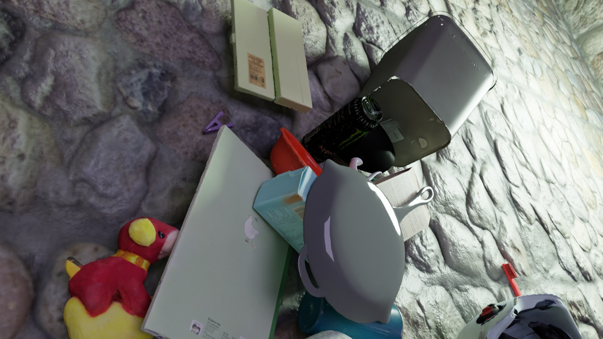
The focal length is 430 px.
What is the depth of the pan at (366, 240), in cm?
58.3
